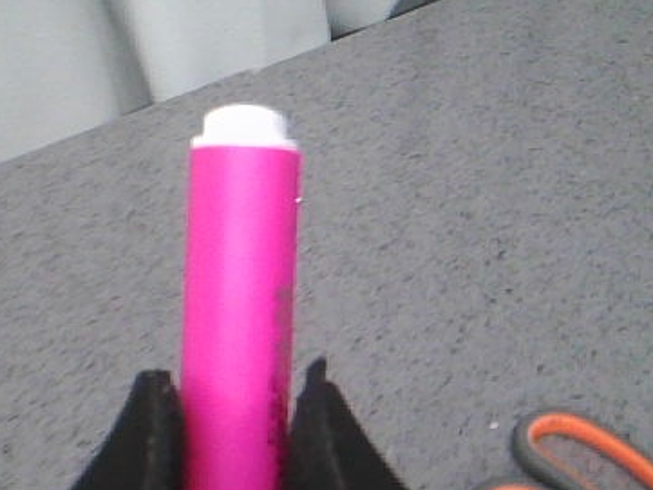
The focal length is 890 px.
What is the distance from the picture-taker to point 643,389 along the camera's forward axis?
0.379 metres

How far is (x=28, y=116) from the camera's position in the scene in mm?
487

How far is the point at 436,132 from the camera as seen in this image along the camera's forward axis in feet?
1.662

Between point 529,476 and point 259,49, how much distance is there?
313 mm

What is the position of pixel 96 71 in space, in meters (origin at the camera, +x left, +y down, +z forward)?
(0.133, -0.100, 0.502)

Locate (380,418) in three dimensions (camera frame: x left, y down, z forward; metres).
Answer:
(-0.021, 0.069, 0.368)

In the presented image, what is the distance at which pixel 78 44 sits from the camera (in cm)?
48.5

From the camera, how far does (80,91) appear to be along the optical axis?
500 millimetres

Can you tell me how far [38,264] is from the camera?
16.95 inches

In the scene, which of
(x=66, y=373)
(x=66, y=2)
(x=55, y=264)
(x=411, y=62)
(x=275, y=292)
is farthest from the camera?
(x=411, y=62)

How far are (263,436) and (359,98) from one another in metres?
0.439

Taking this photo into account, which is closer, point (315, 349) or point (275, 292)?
point (275, 292)

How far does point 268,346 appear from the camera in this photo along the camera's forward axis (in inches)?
4.31

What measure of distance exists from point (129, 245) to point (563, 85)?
27.5 cm

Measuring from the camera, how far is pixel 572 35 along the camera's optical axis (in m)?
0.583

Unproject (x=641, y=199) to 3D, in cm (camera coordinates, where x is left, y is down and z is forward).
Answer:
(-15.6, -2.3, 46.4)

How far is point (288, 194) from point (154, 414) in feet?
0.106

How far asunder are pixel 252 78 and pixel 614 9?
0.246m

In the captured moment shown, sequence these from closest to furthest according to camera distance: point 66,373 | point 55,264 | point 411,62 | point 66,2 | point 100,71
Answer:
point 66,373 < point 55,264 < point 66,2 < point 100,71 < point 411,62

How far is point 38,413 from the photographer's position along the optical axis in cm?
36.7

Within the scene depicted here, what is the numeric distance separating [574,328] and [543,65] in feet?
0.702

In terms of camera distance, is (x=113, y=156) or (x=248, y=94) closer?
(x=113, y=156)
